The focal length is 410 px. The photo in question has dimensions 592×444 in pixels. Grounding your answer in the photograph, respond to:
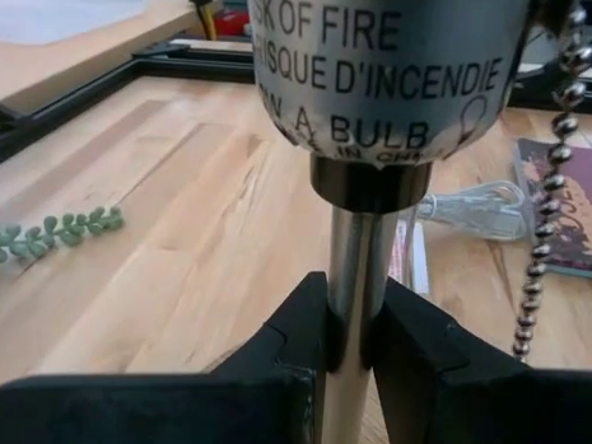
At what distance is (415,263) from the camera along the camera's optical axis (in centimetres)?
26.1

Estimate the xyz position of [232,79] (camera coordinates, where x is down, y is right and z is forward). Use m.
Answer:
(-0.185, -0.082, 0.537)

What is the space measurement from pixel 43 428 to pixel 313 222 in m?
0.279

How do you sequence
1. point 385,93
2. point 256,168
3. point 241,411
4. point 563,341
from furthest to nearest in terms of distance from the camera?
point 256,168, point 563,341, point 385,93, point 241,411

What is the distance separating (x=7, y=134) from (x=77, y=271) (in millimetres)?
207

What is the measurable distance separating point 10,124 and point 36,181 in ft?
0.290

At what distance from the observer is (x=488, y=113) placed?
60 millimetres

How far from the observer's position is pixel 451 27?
5.1cm

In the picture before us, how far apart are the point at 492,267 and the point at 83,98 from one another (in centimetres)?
45.6

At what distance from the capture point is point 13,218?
1.027 ft

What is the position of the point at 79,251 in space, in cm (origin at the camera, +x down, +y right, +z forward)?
(2.0, -14.6, 28.3)

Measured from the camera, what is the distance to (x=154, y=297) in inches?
9.97

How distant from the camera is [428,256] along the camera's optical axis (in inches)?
10.48

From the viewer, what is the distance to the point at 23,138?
400 mm

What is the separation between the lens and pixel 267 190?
34.7 centimetres

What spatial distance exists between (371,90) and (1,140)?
433mm

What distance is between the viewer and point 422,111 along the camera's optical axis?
0.057 m

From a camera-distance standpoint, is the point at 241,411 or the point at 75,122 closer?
the point at 241,411

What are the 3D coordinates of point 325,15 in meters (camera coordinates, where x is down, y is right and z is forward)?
(-0.027, 0.004, 0.054)

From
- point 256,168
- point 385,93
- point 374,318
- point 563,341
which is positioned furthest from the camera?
point 256,168

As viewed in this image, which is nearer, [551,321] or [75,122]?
[551,321]

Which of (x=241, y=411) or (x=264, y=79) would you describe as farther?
(x=264, y=79)

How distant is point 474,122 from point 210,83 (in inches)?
20.67
